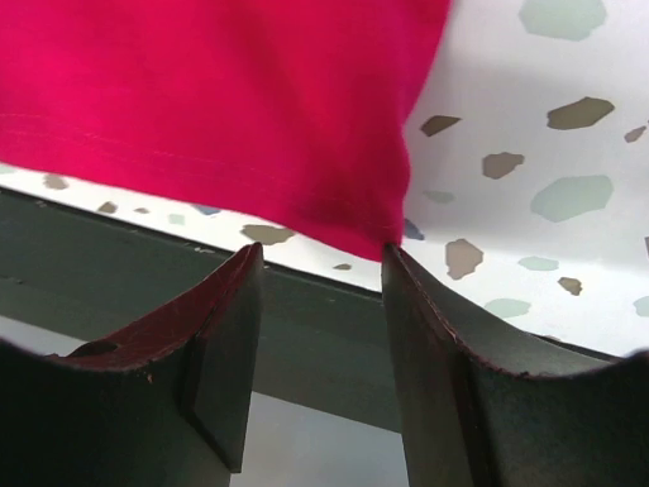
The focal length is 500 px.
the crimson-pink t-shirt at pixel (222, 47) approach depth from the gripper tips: 0.02 m
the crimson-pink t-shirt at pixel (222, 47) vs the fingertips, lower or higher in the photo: higher
